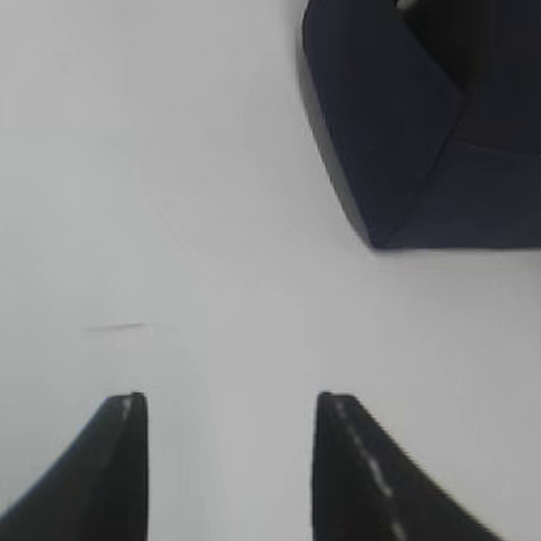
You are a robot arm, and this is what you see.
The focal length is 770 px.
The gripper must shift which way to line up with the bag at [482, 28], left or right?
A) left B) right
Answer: B
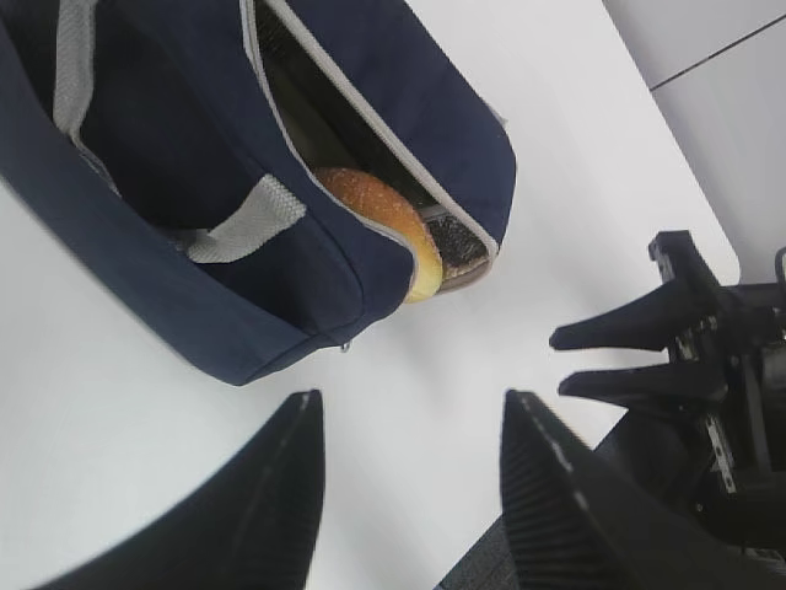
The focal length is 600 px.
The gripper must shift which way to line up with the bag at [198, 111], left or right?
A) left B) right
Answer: A
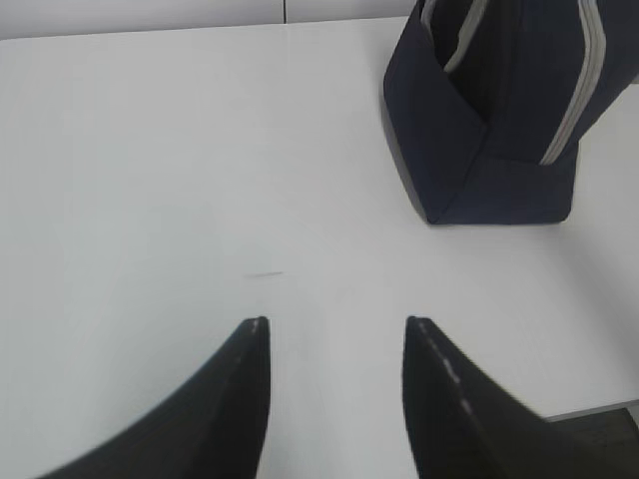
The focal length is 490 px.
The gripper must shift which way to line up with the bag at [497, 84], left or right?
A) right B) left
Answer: A
